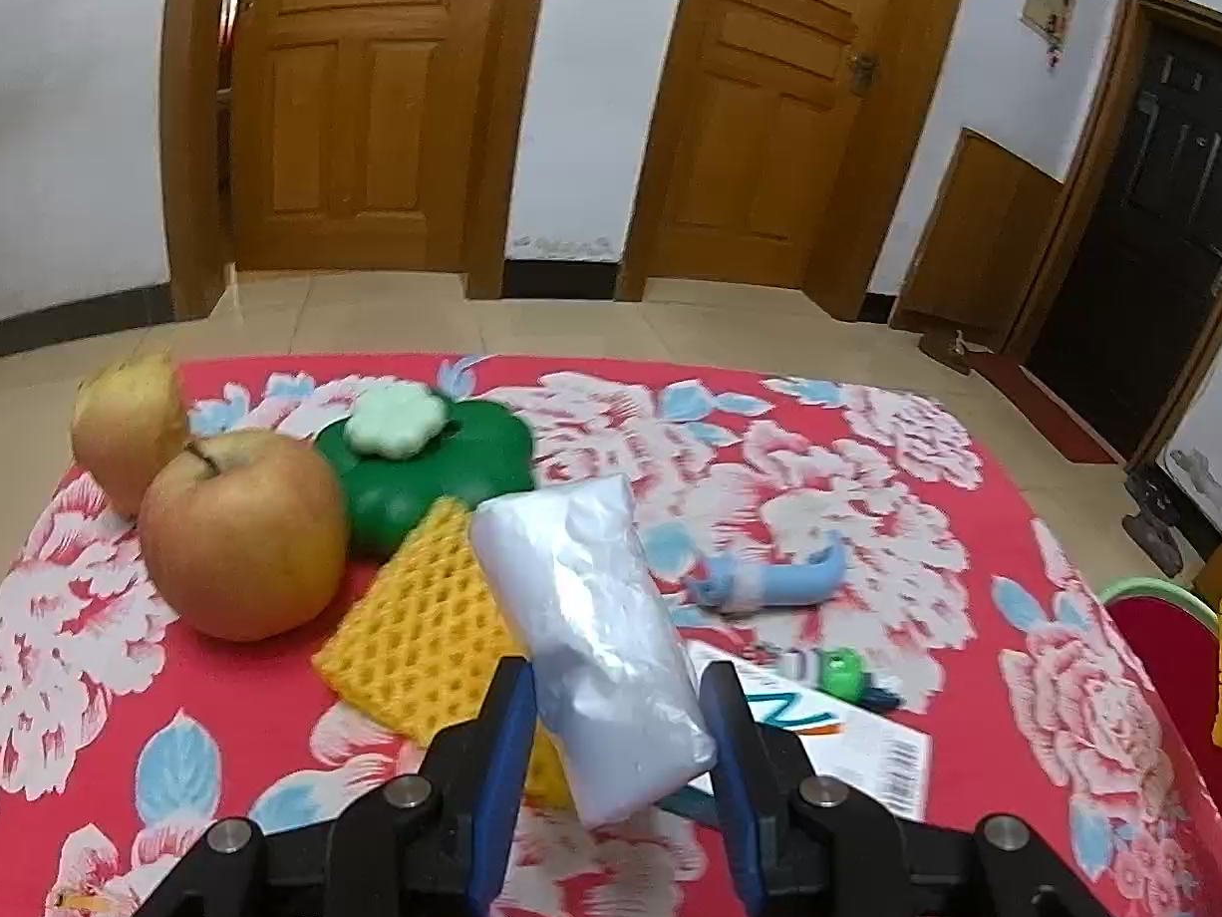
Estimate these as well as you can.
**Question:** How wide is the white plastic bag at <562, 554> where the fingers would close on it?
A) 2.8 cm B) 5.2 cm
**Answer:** A

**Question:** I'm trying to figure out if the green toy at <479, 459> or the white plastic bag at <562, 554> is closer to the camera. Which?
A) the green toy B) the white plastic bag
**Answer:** B

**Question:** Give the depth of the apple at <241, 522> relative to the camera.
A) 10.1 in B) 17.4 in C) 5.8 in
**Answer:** C

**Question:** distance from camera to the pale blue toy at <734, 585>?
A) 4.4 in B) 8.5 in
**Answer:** B

